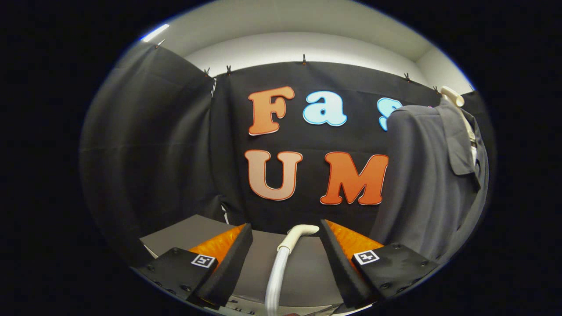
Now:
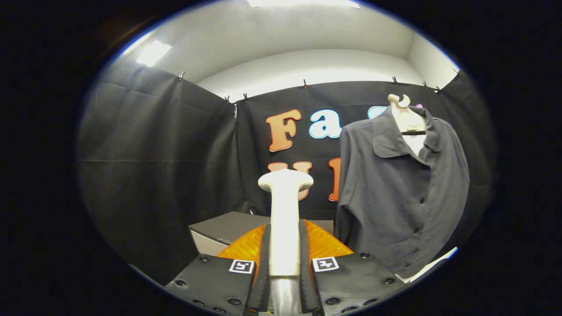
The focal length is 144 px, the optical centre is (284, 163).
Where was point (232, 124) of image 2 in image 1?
[207, 101]
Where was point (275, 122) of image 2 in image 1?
[259, 99]
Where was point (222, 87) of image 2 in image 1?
[207, 61]
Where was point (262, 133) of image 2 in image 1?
[242, 112]
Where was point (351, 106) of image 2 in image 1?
[359, 92]
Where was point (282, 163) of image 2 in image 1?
[263, 152]
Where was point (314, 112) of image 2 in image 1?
[311, 92]
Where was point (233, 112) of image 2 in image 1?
[211, 87]
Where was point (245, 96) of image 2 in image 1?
[228, 69]
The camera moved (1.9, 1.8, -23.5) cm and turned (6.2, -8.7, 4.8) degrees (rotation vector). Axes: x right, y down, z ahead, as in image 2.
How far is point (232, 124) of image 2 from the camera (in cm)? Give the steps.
Match in image 1: (207, 101)
Lens distortion: too large to triangulate
Estimated depth ≈ 122.1 cm
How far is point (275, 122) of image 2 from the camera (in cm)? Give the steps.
Match in image 1: (259, 99)
Lens distortion: too large to triangulate
Estimated depth ≈ 115.5 cm
